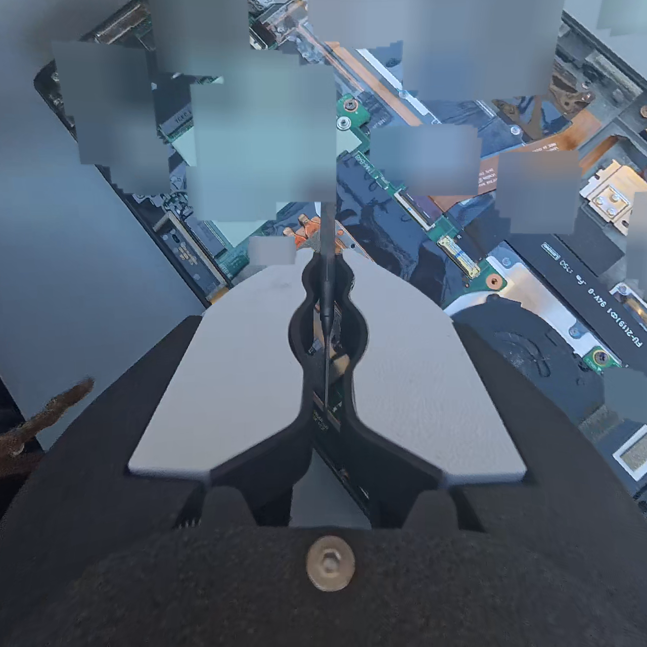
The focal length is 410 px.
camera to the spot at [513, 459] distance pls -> 6.8 centimeters
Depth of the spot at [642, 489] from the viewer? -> 15.5 centimeters
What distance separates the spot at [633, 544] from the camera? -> 5.9 centimeters
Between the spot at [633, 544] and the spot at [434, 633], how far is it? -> 3.2 centimeters
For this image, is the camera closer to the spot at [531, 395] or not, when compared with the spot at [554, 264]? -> Yes
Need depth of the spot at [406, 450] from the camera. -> 7.0 centimeters
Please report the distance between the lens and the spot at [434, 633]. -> 4.8 centimeters
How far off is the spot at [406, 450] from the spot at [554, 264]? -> 13.5 centimeters
